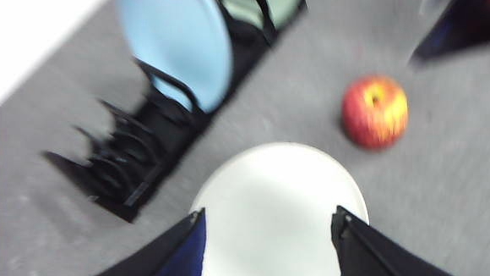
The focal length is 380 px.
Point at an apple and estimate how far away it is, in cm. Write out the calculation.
Location: (375, 111)
Edges: (375, 75), (375, 149)
Span in the image = 149 - 75 = 74 px
Real span ≈ 8.1 cm
Depth = focal length * real span / span in the image = 380 * 8.1 / 74 = 41.6 cm
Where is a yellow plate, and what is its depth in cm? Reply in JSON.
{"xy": [277, 251], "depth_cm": 41.6}
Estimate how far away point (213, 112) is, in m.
0.527
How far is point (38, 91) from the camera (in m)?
0.681
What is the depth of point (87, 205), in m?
0.526
